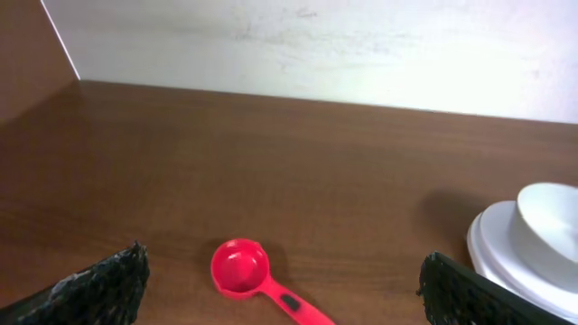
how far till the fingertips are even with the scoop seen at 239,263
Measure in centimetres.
16.7 centimetres
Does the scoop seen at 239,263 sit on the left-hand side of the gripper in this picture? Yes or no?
yes
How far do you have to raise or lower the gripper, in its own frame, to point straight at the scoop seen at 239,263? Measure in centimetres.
16.5 centimetres down
